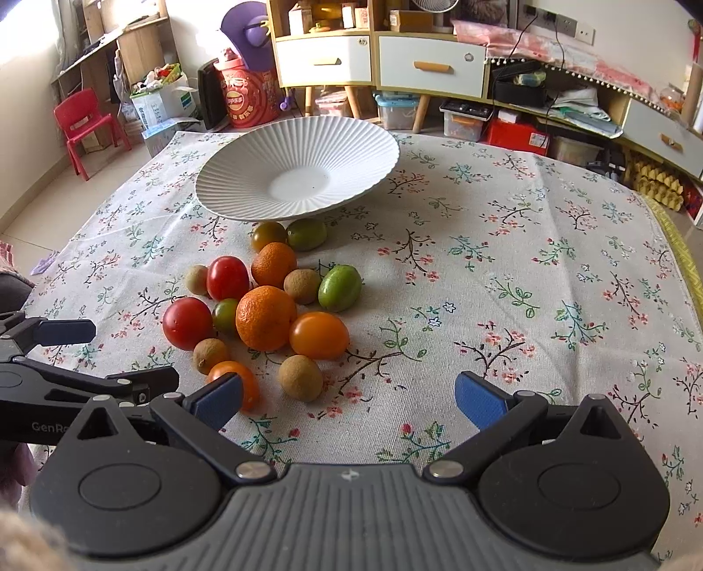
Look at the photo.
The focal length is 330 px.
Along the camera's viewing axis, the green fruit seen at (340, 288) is 22.2 cm out.
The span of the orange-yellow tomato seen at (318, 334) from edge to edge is 3.7 cm.
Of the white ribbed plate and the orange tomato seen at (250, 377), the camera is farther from the white ribbed plate.
